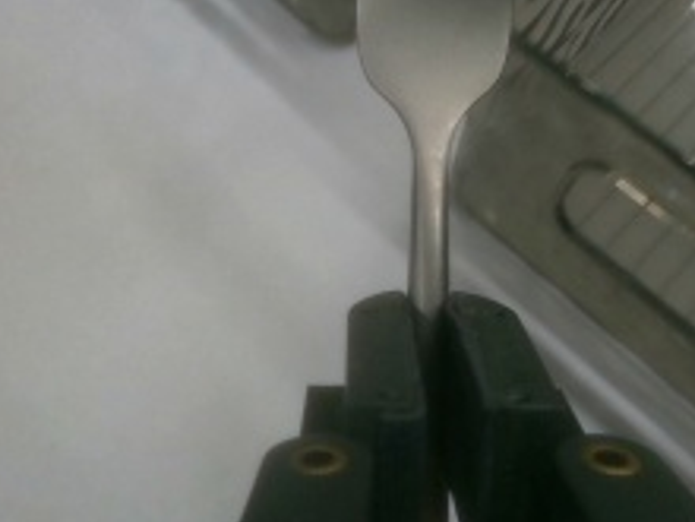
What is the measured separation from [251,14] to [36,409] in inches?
5.62

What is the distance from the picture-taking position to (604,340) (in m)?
0.194

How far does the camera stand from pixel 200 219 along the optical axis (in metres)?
0.208

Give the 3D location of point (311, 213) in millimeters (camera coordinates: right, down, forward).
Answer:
(-11, -14, 209)

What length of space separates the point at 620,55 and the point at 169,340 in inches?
6.79

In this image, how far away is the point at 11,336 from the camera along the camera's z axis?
0.633 ft

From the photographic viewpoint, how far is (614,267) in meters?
0.168

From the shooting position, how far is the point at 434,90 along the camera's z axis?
0.094 metres

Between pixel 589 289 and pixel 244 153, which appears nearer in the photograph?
pixel 589 289

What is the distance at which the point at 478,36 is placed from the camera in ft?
0.309

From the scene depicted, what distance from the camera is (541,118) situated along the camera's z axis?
0.150 m

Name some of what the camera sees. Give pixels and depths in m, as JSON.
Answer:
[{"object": "fork", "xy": [431, 49], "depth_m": 0.095}]

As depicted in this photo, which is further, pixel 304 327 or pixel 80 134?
pixel 80 134

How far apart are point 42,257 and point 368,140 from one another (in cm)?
10.3

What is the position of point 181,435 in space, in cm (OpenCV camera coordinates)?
(-4.5, 4.7, 18.4)

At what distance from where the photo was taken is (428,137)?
0.305 ft

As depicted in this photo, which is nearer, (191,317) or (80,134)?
(191,317)

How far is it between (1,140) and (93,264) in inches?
2.05
